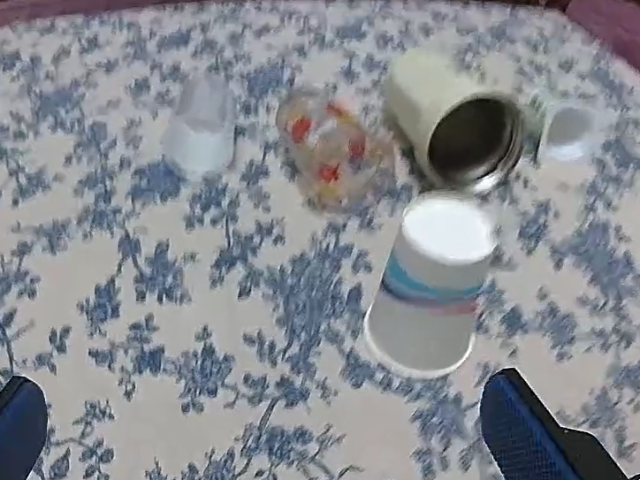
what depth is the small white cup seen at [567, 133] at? Approximately 45.0 centimetres.
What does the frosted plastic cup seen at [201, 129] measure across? Approximately 5.1 centimetres.
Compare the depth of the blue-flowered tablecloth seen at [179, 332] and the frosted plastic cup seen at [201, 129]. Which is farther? The frosted plastic cup.
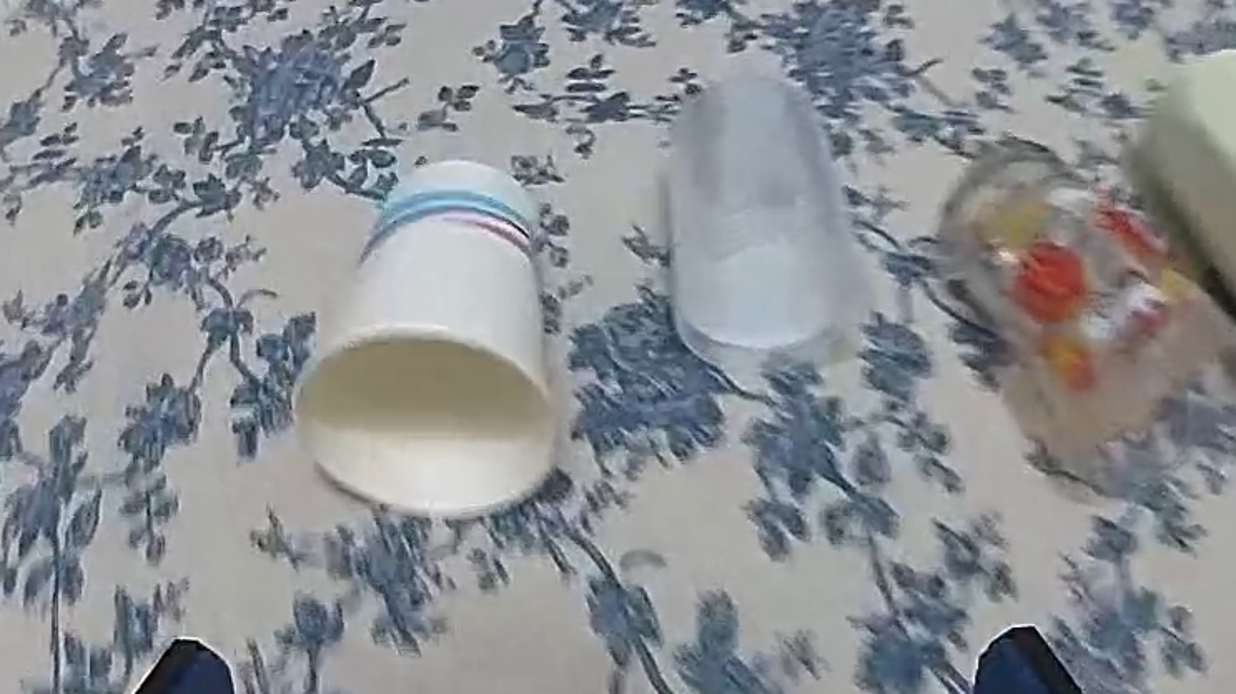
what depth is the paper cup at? Approximately 24.4 centimetres.
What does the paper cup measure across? Approximately 6.0 centimetres.
